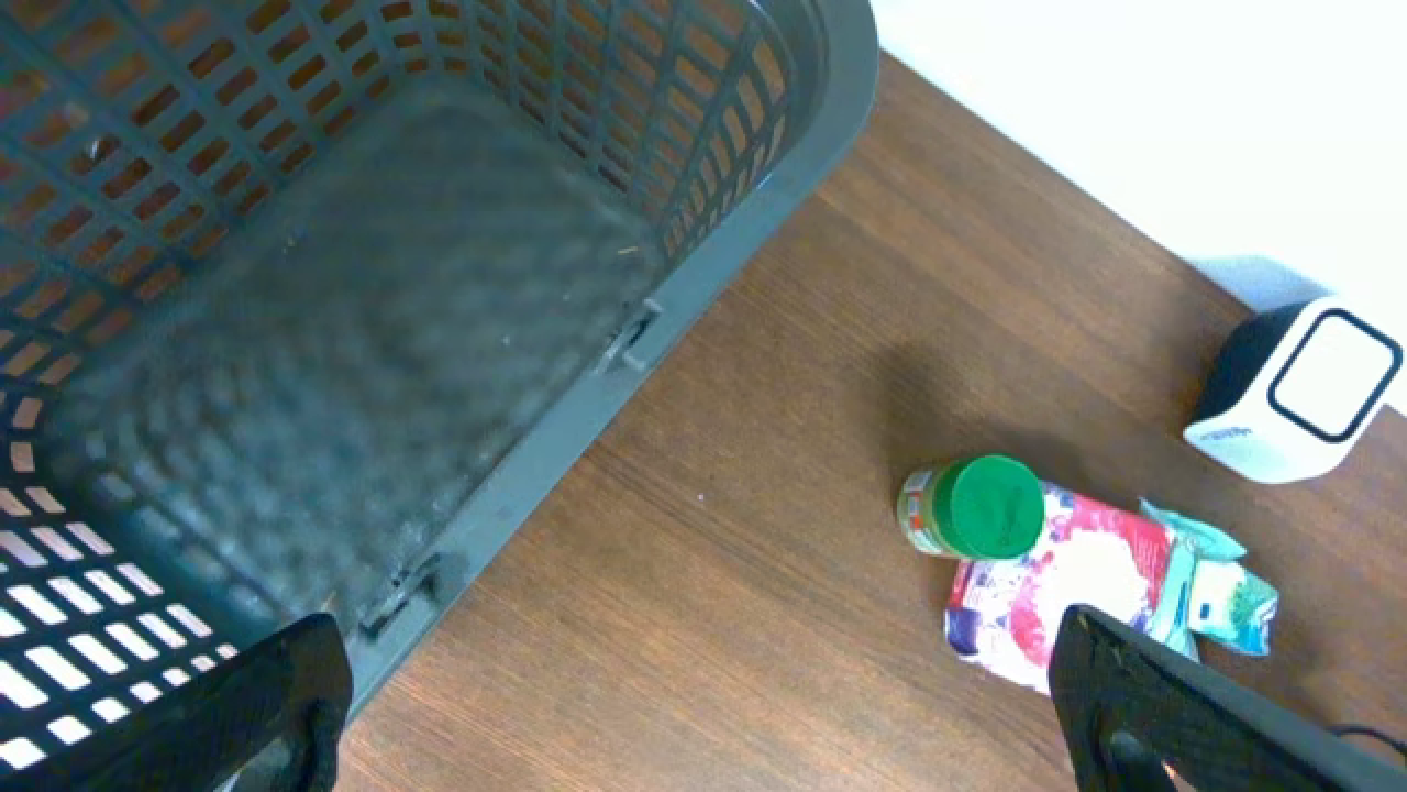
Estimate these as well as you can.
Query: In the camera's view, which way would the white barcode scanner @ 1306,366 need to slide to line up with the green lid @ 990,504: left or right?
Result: left
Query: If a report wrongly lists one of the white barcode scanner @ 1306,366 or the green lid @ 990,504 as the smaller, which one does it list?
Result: the white barcode scanner
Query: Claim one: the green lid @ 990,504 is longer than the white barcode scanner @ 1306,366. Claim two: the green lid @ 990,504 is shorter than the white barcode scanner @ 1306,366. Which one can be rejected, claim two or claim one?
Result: claim one
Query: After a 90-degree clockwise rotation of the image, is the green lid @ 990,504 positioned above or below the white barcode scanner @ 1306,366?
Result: above
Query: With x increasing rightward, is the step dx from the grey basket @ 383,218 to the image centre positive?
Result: yes
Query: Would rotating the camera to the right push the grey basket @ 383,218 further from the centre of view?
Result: yes
